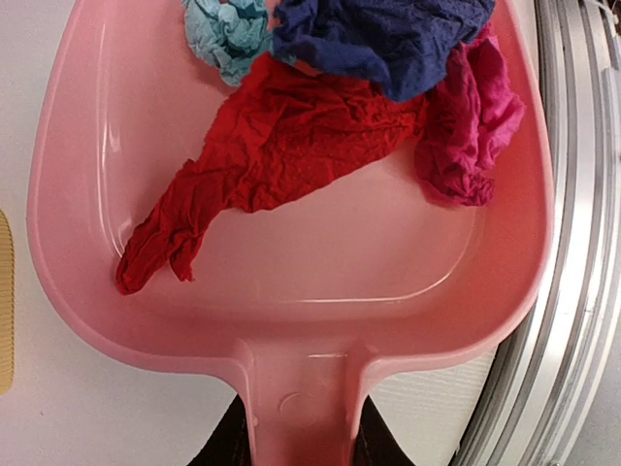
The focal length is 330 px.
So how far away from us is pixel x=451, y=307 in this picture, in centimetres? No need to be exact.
9
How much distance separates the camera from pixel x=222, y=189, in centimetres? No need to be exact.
9
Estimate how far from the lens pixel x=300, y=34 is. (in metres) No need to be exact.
0.09
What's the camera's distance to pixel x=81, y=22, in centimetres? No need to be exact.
7
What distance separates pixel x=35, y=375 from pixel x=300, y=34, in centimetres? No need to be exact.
33
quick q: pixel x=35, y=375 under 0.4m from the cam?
yes
